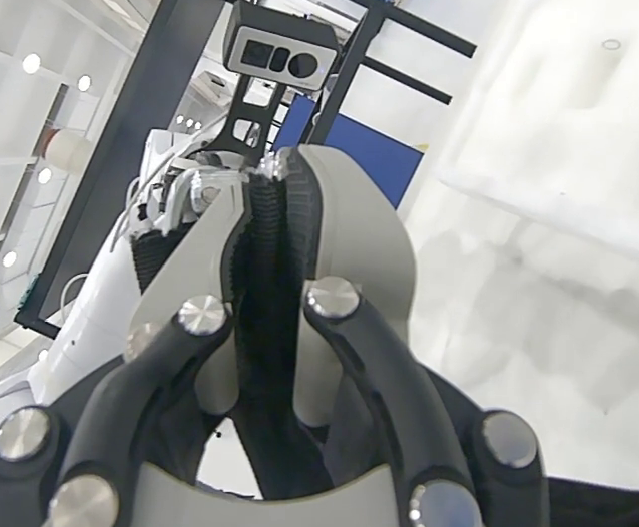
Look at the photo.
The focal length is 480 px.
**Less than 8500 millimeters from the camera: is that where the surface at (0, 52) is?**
Yes.

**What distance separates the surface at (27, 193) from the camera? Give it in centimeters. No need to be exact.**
529 centimeters or so.

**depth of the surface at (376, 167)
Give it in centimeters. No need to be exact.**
Depth: 196 centimeters.

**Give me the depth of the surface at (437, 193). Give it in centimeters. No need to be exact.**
Close to 57 centimeters.

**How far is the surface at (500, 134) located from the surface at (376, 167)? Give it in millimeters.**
The distance is about 1601 millimeters.

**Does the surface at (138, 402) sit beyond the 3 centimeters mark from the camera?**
Yes.

